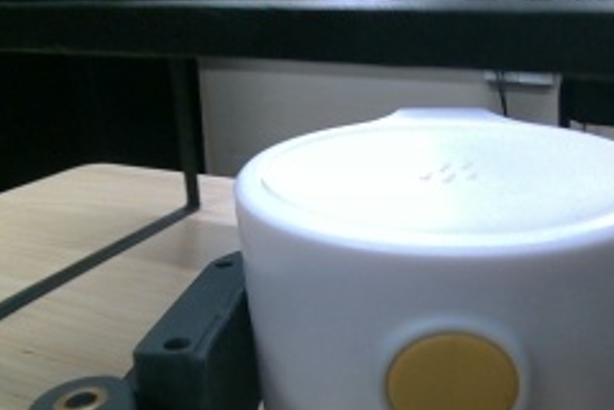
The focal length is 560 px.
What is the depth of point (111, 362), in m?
0.307
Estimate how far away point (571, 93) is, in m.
0.901
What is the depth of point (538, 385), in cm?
6.4
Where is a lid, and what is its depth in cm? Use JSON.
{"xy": [448, 239], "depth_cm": 5.8}
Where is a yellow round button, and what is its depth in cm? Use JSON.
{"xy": [454, 388], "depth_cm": 6.2}
